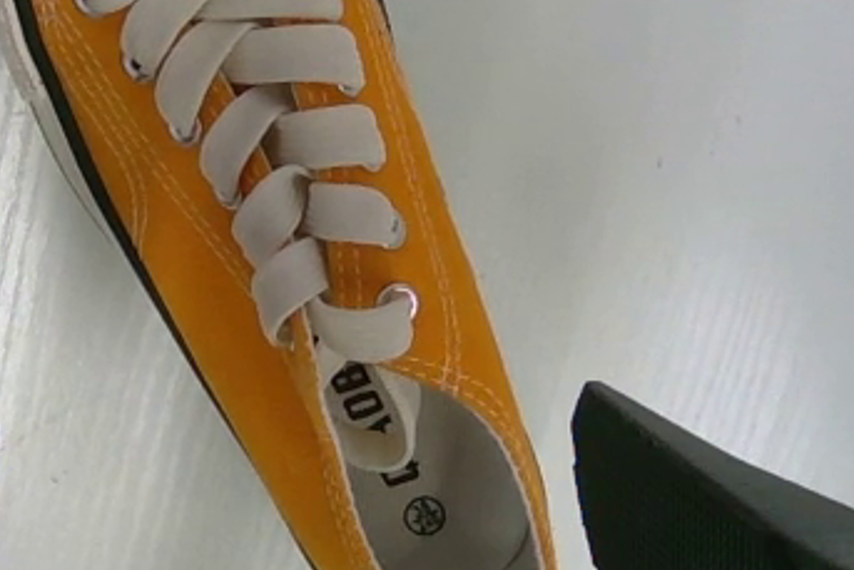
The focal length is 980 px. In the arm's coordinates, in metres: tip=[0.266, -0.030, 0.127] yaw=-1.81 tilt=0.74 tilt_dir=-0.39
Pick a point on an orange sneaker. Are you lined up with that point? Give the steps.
Orange sneaker: pixel (297, 257)
Spot straight below the gripper: (232, 320)
Error right in the picture ≈ 0.011 m
Error up in the picture ≈ 0.017 m
Picture right, in the arm's axes = (cos(yaw), sin(yaw)) = (cos(-1.81), sin(-1.81)) = (-0.237, -0.972)
Picture up, in the arm's axes = (-sin(yaw), cos(yaw)) = (0.972, -0.237)
Move = error right × picture right + error up × picture up = 0.011 × (-0.237, -0.972) + 0.017 × (0.972, -0.237) = (0.014, -0.015) m
Goal = tip + move = (0.266, -0.030) + (0.014, -0.015) = (0.280, -0.045) m
Length of the move = √(0.014² + (-0.015)²) = 0.021 m
Lined up (within 0.02 m)? 0.021 ≥ 0.02, so no
